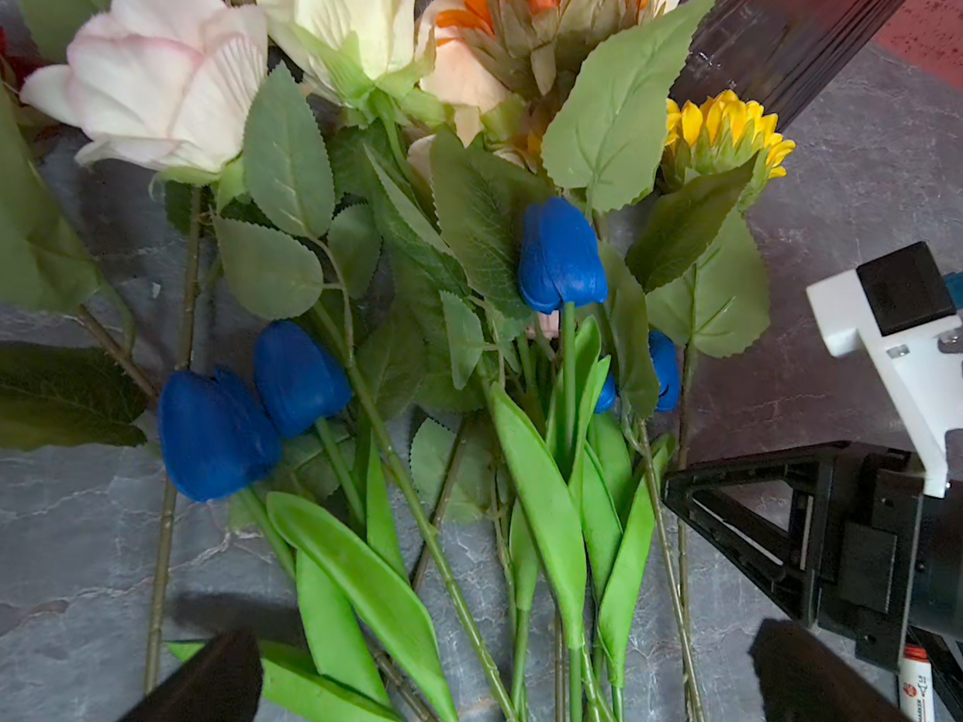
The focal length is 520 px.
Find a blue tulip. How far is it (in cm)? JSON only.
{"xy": [222, 446], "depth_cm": 17.7}
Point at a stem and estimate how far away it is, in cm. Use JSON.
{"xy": [352, 369], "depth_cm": 21.8}
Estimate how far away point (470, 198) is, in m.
0.216
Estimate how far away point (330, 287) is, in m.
0.213
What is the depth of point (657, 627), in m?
0.273
